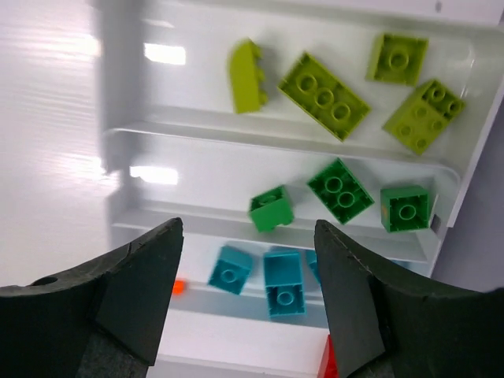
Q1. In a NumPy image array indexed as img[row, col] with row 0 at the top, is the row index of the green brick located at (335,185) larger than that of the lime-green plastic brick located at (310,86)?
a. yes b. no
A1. a

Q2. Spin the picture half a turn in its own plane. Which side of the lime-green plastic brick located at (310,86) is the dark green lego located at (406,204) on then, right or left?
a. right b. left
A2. b

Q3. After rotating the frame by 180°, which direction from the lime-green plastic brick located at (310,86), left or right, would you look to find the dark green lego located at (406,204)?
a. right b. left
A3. b

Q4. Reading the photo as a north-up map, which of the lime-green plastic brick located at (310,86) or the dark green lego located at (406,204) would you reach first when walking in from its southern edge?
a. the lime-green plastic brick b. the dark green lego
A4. b

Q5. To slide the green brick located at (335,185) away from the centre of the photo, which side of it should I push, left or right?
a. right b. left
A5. b

